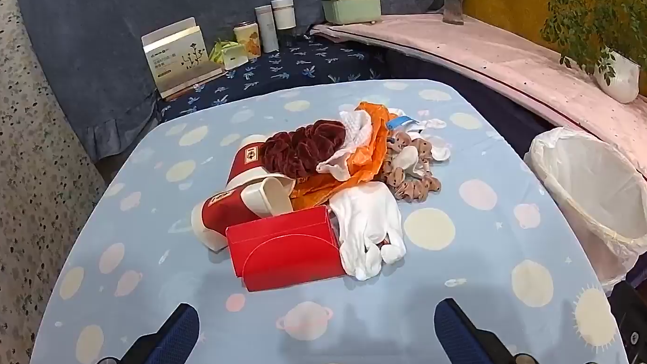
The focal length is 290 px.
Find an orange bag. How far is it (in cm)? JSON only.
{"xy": [362, 158], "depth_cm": 25.2}
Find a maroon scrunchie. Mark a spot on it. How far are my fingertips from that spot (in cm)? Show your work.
Where the fingertips would meet: at (314, 293), depth ≈ 13.1 cm
Maroon scrunchie: at (301, 147), depth ≈ 25.8 cm
Ahead = object depth − fingertip depth = 25.8 − 13.1 = 12.7 cm
Right of the fingertips ≈ -1.1 cm
Down from the fingertips ≈ -9.9 cm
Distance = √(ahead² + right² + down²) = √(12.7² + (-1.1)² + (-9.9)²) = 16.1 cm
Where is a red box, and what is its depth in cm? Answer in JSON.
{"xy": [283, 249], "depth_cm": 22.8}
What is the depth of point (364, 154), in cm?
25.3
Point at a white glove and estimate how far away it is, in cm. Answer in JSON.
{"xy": [371, 225], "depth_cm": 24.4}
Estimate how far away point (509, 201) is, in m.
0.270
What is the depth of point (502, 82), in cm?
44.7
